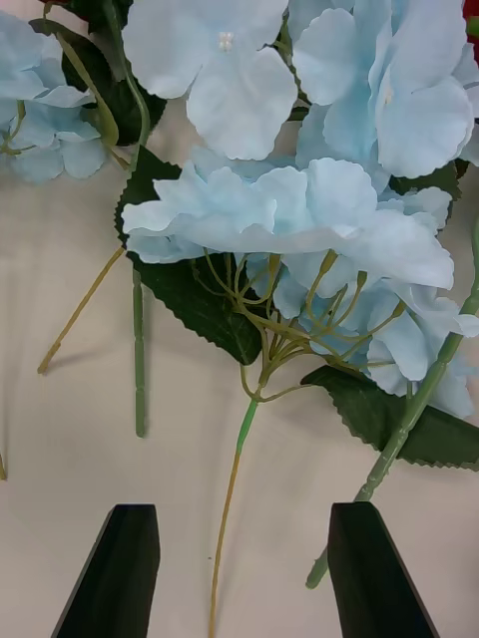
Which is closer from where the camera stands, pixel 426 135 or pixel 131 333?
pixel 426 135

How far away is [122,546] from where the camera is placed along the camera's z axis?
3.70 inches

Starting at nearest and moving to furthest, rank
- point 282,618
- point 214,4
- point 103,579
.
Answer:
point 103,579, point 214,4, point 282,618

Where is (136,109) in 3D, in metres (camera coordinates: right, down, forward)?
(-0.058, -0.125, 0.231)

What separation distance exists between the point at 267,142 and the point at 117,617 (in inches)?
5.40

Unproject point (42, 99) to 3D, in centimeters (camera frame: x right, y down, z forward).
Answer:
(-9.8, -11.3, 19.8)

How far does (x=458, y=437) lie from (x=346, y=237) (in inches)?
4.74

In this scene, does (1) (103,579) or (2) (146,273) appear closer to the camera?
(1) (103,579)

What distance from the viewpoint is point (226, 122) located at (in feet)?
0.434

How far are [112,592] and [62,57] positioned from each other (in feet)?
0.769

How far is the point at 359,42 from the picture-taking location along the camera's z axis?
0.120 meters

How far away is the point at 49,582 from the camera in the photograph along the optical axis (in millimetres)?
276

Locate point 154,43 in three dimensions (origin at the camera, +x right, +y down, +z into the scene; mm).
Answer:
(-27, -92, 129)

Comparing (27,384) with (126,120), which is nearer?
(126,120)

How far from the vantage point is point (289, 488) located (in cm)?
22.9

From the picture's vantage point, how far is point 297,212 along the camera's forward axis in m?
0.131

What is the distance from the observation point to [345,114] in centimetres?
13.4

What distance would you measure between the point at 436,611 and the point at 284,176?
0.798ft

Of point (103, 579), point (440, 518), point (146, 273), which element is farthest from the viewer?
point (440, 518)

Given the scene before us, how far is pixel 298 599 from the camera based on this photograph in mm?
232

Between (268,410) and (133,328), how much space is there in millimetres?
99

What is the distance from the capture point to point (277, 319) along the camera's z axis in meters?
0.198

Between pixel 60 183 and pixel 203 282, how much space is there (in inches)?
5.52
